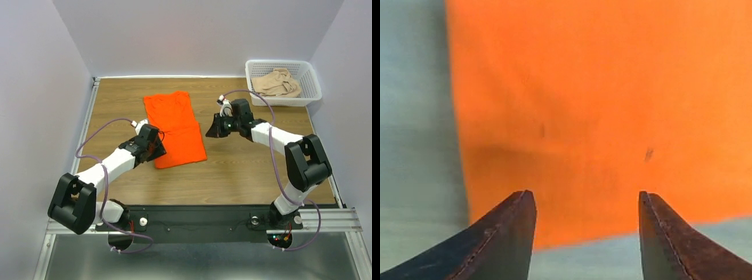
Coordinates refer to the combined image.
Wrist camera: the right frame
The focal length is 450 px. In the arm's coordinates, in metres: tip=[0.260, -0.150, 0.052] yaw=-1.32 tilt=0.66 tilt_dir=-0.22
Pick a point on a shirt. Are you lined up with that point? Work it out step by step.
Shirt: pixel (692, 45)
Where the gripper would land if lowered vertically: (553, 160)
Offset right in the image ≈ 0.063 m
Offset up in the image ≈ 0.046 m
Image right, in the arm's axes = (cos(yaw), sin(yaw)) = (cos(-1.32), sin(-1.32)) = (0.248, -0.969)
Image up, in the arm's axes = (-sin(yaw), cos(yaw)) = (0.969, 0.248)
Move = offset right × image right + offset up × image up = 0.063 × (0.248, -0.969) + 0.046 × (0.969, 0.248) = (0.060, -0.050) m
Target = tip + move = (0.260, -0.150) + (0.060, -0.050) = (0.320, -0.200) m
Length of the move = √(0.060² + (-0.050)²) = 0.078 m
Lined up (within 0.02 m)? 0.078 ≥ 0.02, so no
